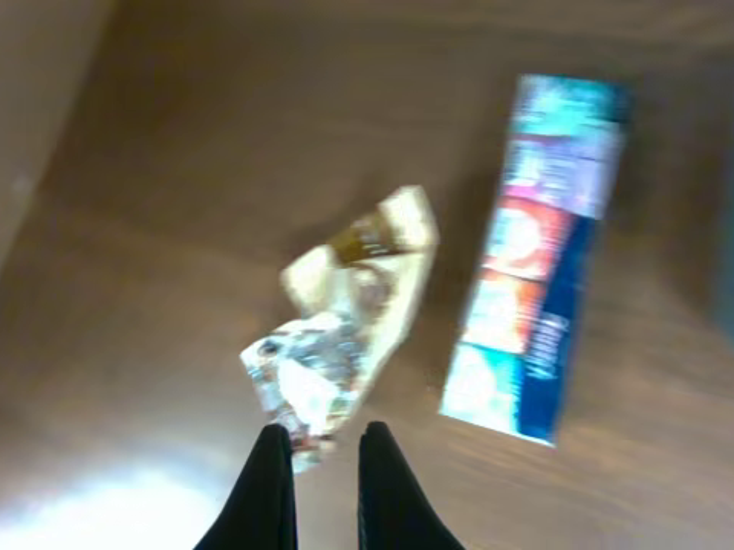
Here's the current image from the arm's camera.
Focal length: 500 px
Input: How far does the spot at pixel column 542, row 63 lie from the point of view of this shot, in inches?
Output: Close to 17.6 in.
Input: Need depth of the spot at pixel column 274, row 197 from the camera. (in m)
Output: Somewhere near 0.480 m.
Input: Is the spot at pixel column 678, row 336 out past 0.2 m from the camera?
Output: yep
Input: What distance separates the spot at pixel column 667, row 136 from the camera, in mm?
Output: Maybe 408 mm.
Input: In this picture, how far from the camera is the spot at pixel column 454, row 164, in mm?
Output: Depth: 445 mm.
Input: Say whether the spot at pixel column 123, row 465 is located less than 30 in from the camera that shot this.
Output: yep
